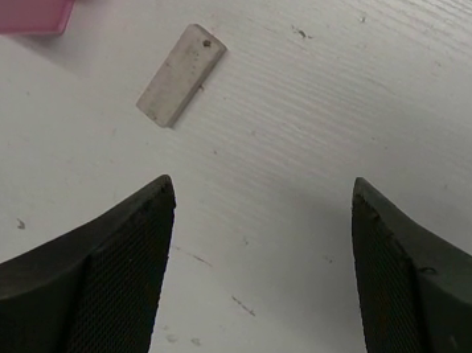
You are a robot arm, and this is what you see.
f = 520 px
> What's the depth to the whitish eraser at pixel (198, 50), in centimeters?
about 26.0 centimeters
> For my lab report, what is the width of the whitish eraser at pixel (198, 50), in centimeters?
about 2.2 centimeters
